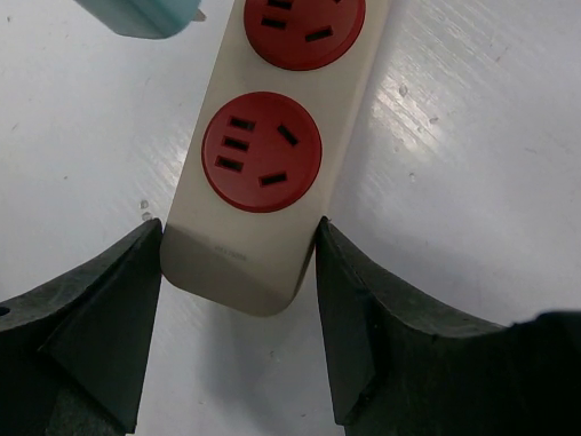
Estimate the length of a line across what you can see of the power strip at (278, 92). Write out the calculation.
Physical size ≈ 4.6 cm
Endpoints: (213, 72), (355, 116)
Apparent size = sqrt((355 - 213)^2 + (116 - 72)^2) = 149 px
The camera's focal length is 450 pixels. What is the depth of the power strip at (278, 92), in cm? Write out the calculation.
Depth = focal length * physical size / apparent size = 450 * 4.6 / 149 = 13.9 cm
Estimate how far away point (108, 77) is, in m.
0.191
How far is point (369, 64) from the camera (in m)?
0.137
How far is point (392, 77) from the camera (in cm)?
15.7
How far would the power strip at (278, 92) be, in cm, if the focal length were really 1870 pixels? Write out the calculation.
Depth = focal length * physical size / apparent size = 1870 * 4.6 / 149 = 57.7 cm
